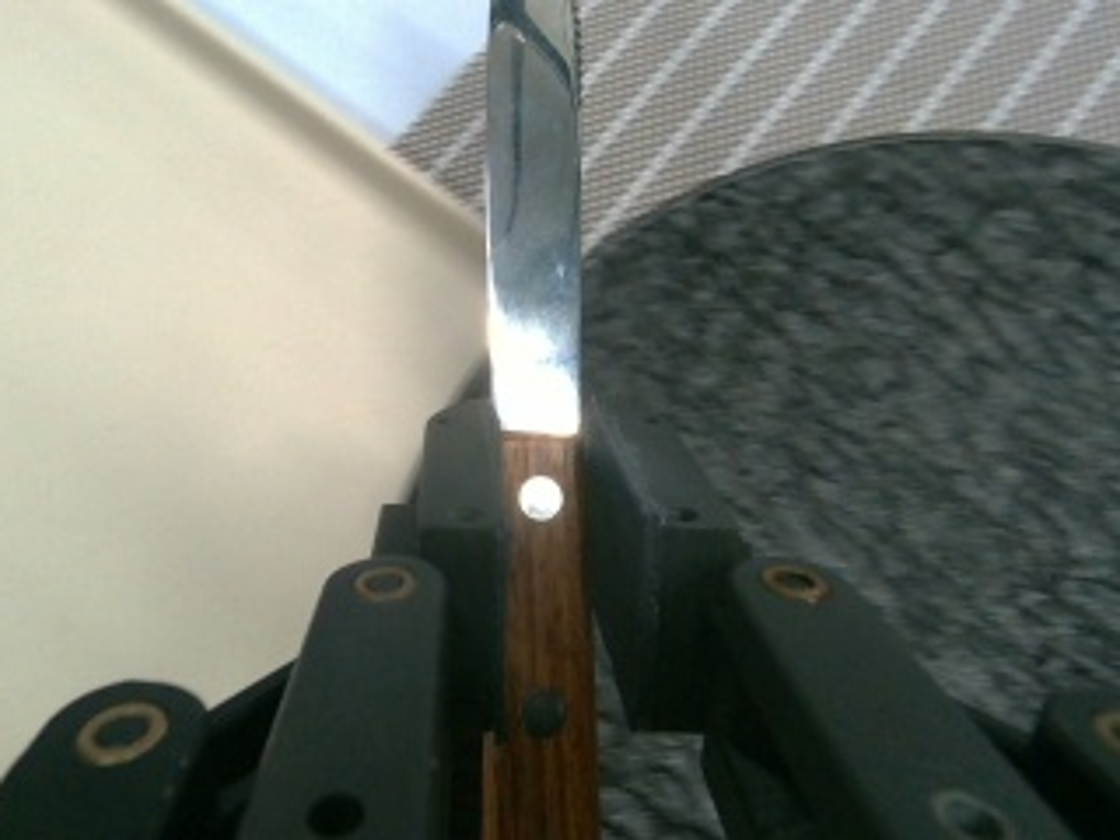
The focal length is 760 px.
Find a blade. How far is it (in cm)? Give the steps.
Location: (530, 173)
Edge pixels: (488, 217), (579, 217)
Size in pixels = 579 − 488 = 91 px
Real size ≈ 1.1 cm
Distance = focal length × real size / size in pixels = 760 × 1.1 / 91 = 9.2 cm
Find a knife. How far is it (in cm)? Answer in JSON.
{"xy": [540, 757], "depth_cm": 8.4}
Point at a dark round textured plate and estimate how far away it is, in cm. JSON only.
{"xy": [908, 316], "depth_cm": 14.1}
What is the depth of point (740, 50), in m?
0.174
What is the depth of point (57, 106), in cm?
18.1
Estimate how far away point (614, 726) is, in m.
0.117
